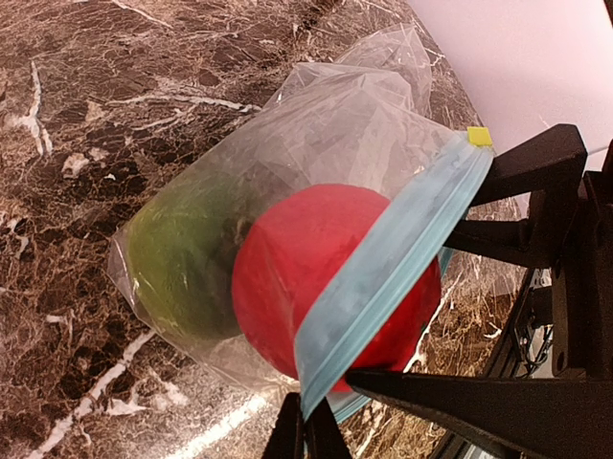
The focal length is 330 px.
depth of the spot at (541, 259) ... 0.117 m
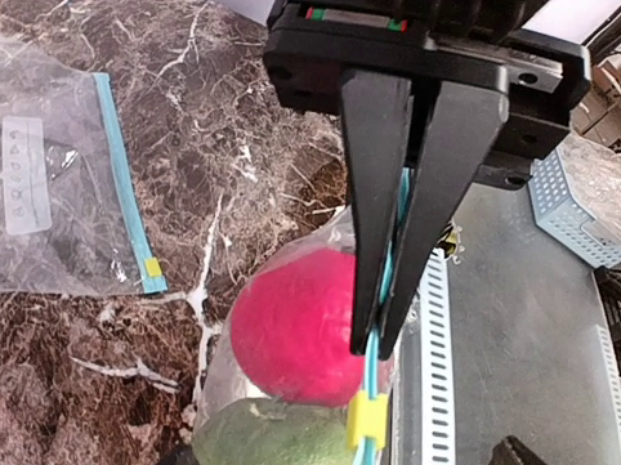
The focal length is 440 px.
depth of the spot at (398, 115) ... 0.112 m
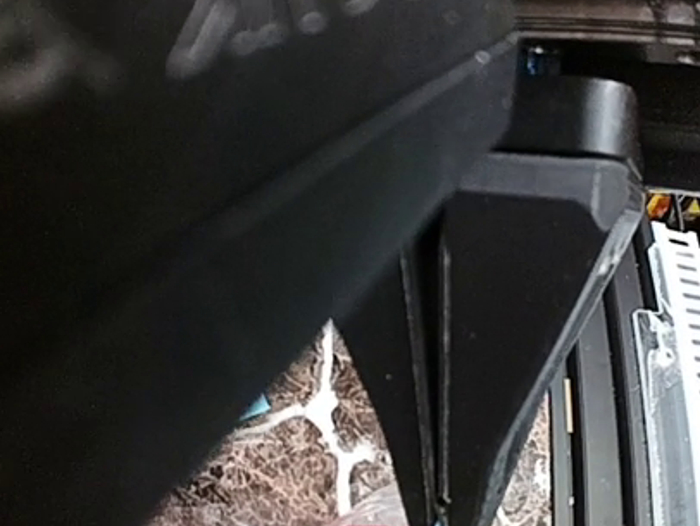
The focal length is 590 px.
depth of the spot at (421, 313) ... 0.082 m
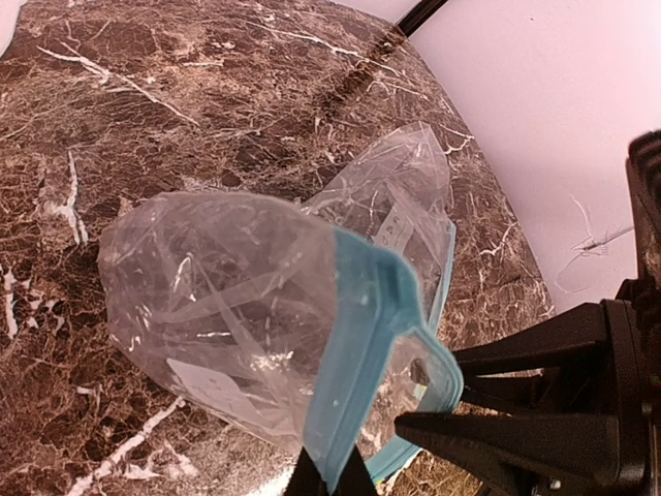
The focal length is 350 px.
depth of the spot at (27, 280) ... 0.156 m
